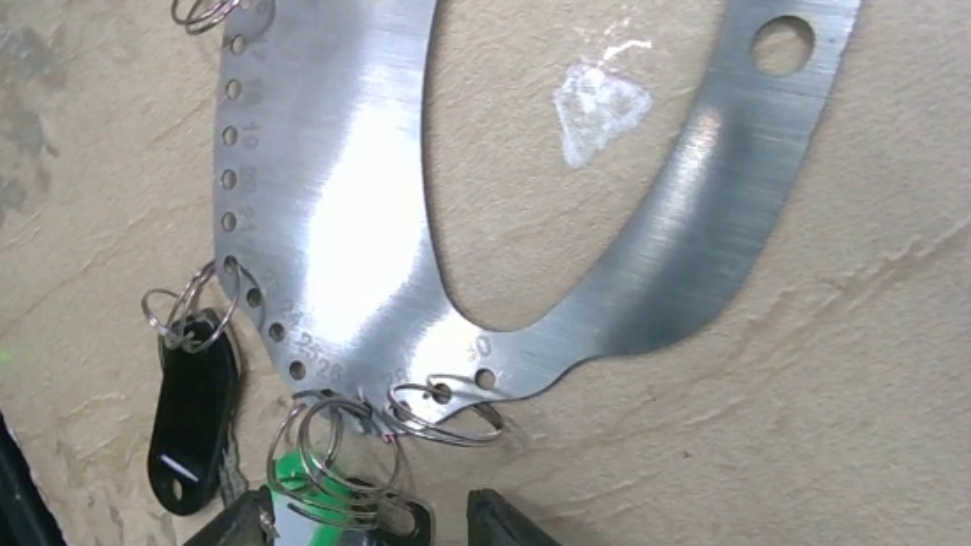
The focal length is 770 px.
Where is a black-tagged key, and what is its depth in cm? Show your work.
Pixel: (203, 380)
Edge pixels: (181, 515), (205, 348)
Size in pixels = √((205 − 181)² + (515 − 348)²) = 169 px
Physical size ≈ 4.3 cm
Depth = focal length × physical size ÷ size in pixels = 770 × 4.3 ÷ 169 = 19.6 cm
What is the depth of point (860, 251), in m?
0.119
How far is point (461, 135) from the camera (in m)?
0.149
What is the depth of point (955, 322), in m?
0.114
